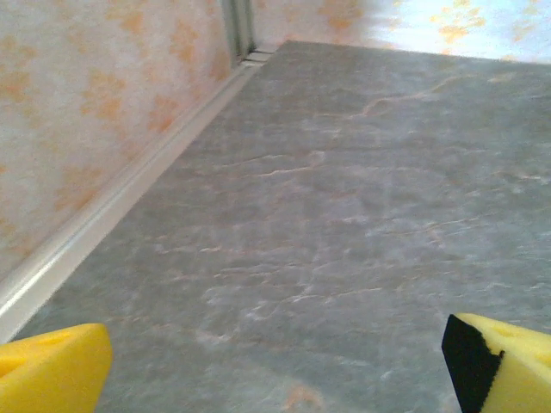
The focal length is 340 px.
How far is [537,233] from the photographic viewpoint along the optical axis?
22.8cm

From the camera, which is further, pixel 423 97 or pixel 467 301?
pixel 423 97

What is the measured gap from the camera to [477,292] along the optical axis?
202 mm

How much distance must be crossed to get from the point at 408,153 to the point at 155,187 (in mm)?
220

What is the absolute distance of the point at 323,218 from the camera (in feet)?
0.821

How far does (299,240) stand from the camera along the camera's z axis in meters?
0.238

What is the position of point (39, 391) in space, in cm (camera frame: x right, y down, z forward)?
(-4.8, 3.8, 7.0)

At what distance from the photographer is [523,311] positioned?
0.192 meters

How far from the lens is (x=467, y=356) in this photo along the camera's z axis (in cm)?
8.4

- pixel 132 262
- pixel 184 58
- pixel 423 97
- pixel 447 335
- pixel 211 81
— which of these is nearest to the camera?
pixel 447 335

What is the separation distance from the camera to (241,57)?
0.512 meters

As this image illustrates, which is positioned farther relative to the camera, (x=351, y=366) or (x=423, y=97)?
(x=423, y=97)

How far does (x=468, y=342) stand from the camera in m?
0.084

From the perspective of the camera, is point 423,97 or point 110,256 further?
point 423,97

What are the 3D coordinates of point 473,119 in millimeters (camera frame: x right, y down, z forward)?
(196, -85, 324)

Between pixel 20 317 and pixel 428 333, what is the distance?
248 mm

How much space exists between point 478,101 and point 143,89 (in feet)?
1.176

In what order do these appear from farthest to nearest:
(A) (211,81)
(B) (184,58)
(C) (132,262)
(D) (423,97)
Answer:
(A) (211,81)
(B) (184,58)
(D) (423,97)
(C) (132,262)

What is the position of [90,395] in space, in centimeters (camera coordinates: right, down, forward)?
(-4.8, 5.0, 8.9)

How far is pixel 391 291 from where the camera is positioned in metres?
0.206

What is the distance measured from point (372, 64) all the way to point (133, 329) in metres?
0.389

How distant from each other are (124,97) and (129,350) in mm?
269

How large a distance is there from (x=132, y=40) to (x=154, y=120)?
0.293ft
